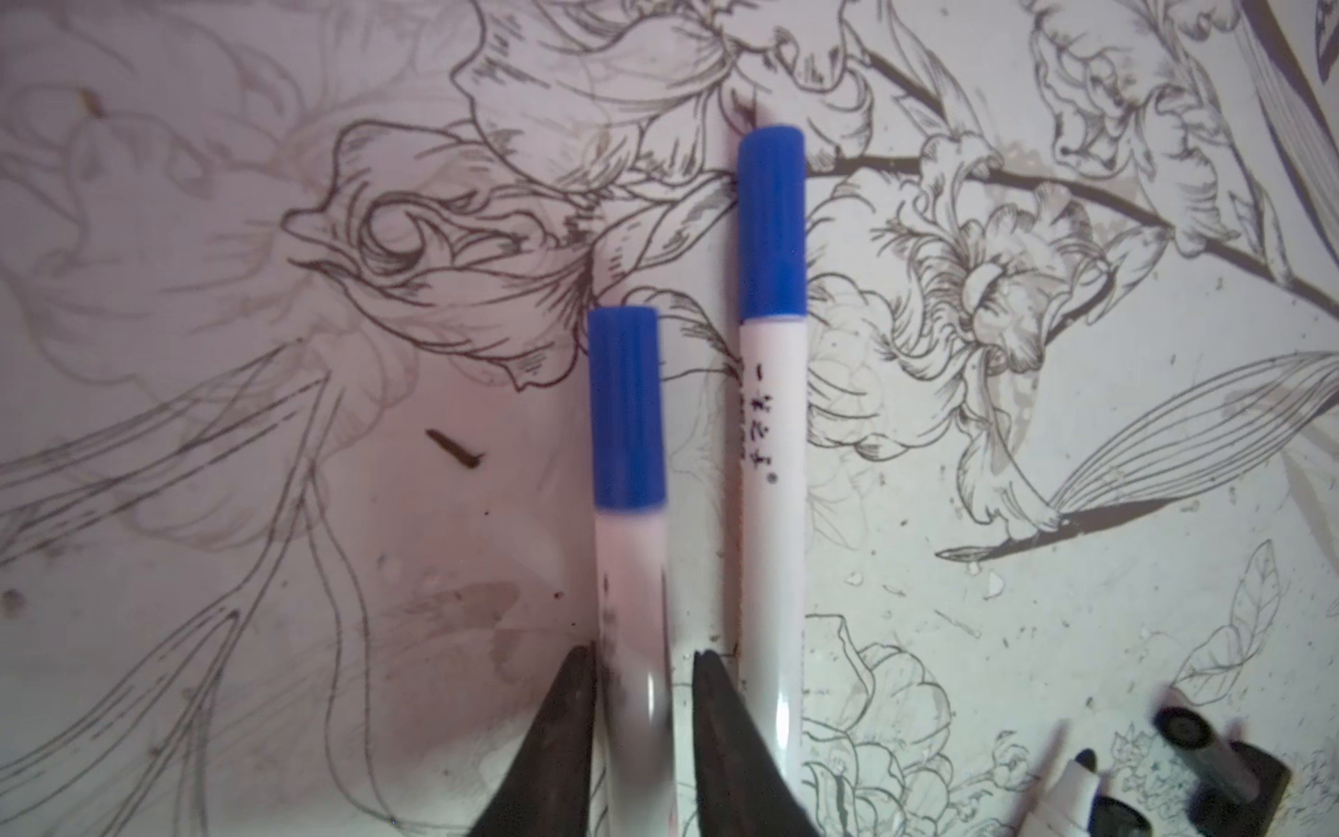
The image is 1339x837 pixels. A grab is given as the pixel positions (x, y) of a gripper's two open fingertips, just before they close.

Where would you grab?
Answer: [[683, 453], [823, 444]]

